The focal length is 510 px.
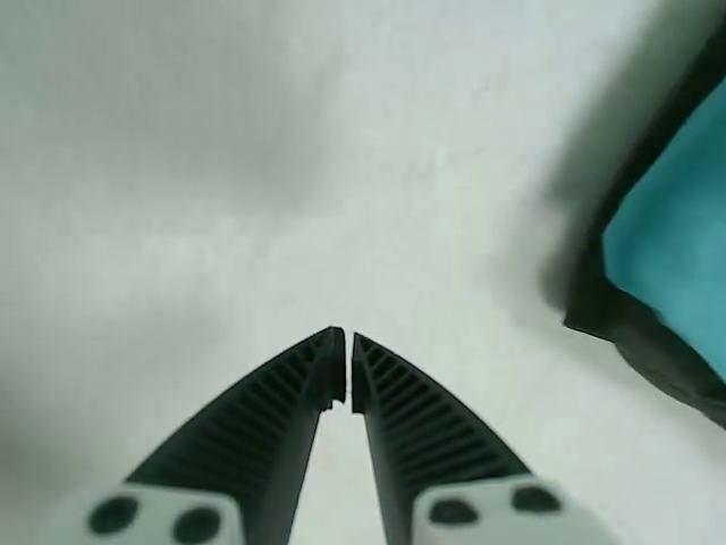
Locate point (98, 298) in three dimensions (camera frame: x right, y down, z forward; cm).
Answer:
(-8.9, 0.8, 16.5)

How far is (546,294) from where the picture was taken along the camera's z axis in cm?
18.3

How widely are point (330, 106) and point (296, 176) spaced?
0.081 ft

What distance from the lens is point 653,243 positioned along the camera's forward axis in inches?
5.78

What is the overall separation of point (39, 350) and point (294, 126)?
110 millimetres

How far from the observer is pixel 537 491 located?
3.05 inches

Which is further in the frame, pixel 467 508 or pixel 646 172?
pixel 646 172

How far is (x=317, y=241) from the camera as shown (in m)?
0.17

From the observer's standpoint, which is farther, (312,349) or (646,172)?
(646,172)

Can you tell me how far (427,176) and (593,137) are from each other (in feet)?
0.19

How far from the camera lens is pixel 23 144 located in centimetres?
15.5

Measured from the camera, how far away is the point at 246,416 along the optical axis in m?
0.10

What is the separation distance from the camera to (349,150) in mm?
167

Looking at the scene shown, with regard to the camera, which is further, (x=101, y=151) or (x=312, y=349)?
(x=101, y=151)

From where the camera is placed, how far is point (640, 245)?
14.9cm

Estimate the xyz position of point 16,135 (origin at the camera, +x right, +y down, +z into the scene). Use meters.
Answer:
(-0.108, -0.041, 0.154)

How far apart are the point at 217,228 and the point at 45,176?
0.05 m

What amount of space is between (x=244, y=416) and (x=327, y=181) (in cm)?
9.1

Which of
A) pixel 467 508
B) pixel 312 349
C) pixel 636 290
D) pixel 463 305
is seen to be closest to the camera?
pixel 467 508

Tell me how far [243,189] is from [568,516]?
13.1cm

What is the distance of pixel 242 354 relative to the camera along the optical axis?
0.17 metres

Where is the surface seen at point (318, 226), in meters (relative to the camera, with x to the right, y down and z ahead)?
(-0.019, -0.015, 0.170)

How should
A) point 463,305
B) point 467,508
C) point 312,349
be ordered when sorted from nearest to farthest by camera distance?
point 467,508
point 312,349
point 463,305
